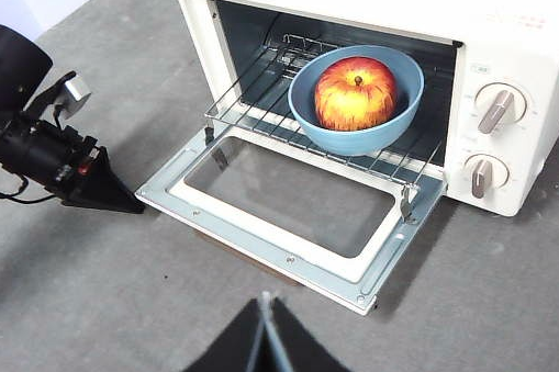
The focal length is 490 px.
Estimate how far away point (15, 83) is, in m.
0.47
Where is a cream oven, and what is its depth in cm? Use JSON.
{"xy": [503, 34], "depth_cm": 34.4}
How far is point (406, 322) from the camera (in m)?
0.45
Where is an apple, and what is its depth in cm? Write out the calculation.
Location: (357, 89)
Edges: (314, 94), (395, 94)
Span in the image = 395 - 314 = 81 px
Real span ≈ 7.1 cm
Distance from the camera = focal length · real span / span in the image = 490 · 7.1 / 81 = 43.0 cm
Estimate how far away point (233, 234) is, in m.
0.50
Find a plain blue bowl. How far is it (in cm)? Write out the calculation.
Location: (359, 142)
Edges: (301, 127), (419, 68)
Span in the image = √((419 - 301)² + (127 - 68)²) = 132 px
Real span ≈ 11.2 cm
Distance from the camera = focal length · real span / span in the image = 490 · 11.2 / 132 = 41.6 cm
